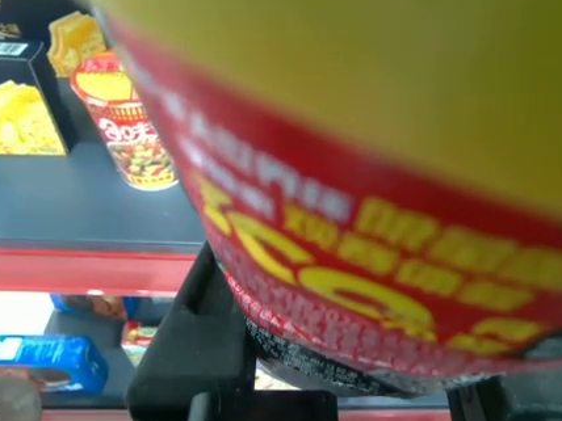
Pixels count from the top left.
I'm trying to figure out if the surface at (93, 398) or the surface at (11, 243) is closer to the camera. Which? The surface at (11, 243)
For this image, determine the depth of the surface at (184, 223). Approximately 384 mm
Estimate the camera's range to the surface at (4, 200). Approximately 389 mm
What's the range from the camera to the surface at (121, 360)? Approximately 676 mm
From the camera, how far is the surface at (70, 344)? Approximately 610 mm
For this image, determine the depth of the surface at (13, 339). Approximately 613 mm
